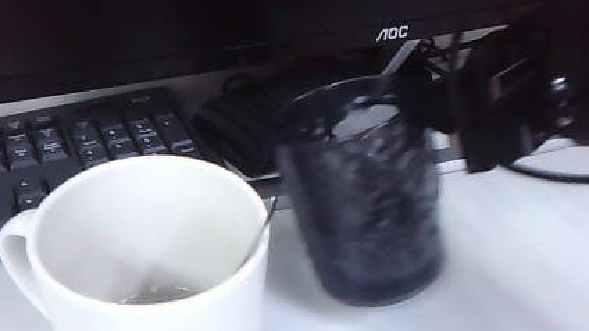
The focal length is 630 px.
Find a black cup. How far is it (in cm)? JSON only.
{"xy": [356, 163], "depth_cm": 28.3}
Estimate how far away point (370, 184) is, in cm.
28.9
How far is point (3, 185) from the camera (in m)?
0.395
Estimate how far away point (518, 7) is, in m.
0.462
